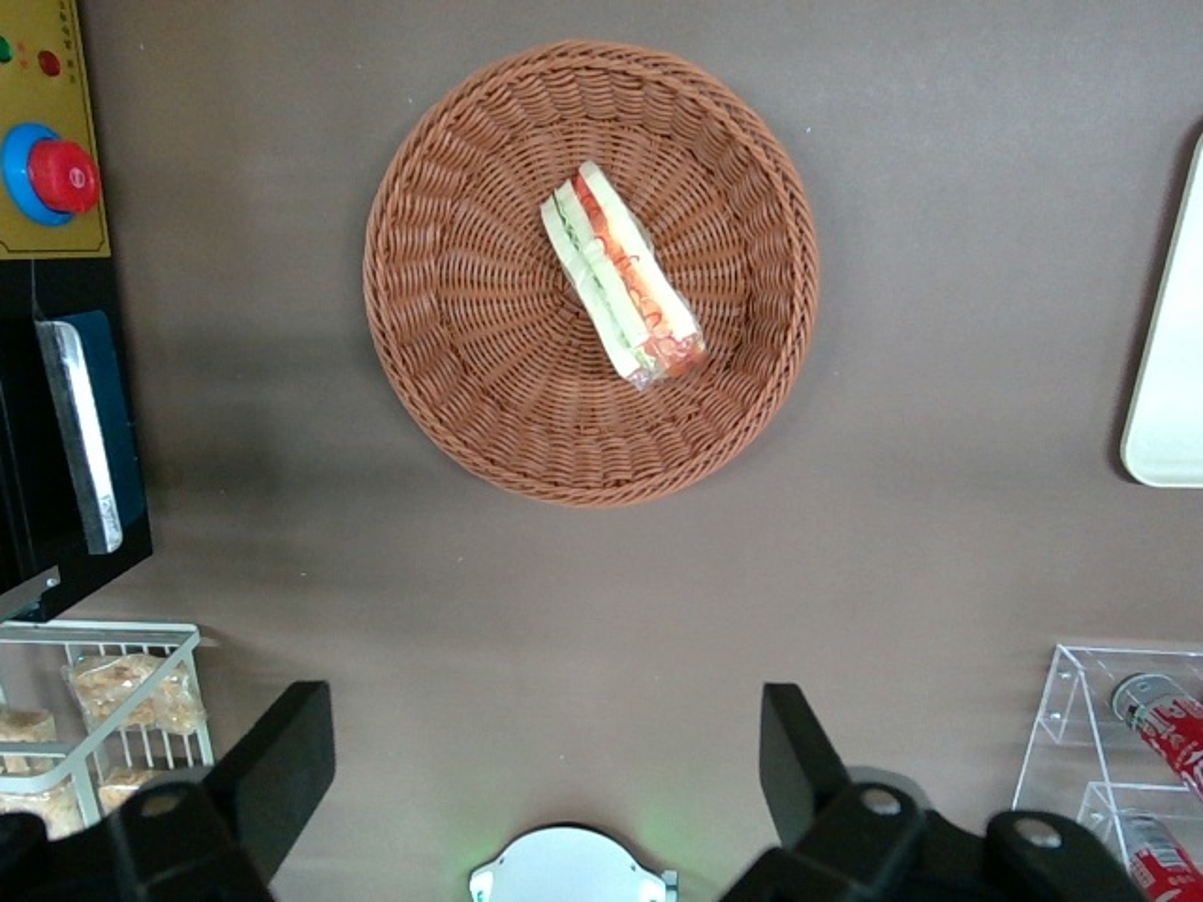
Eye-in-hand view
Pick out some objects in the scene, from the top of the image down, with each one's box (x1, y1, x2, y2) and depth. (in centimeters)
- round brown wicker basket: [365, 41, 818, 507]; 52.4 cm
- wrapped sandwich: [541, 162, 705, 389]; 40.9 cm
- white wire basket: [0, 620, 214, 829]; 64.0 cm
- plastic wrapped bread: [66, 654, 207, 735]; 60.7 cm
- plastic wrapped bread: [98, 769, 164, 816]; 63.3 cm
- plastic wrapped bread: [0, 778, 83, 840]; 49.9 cm

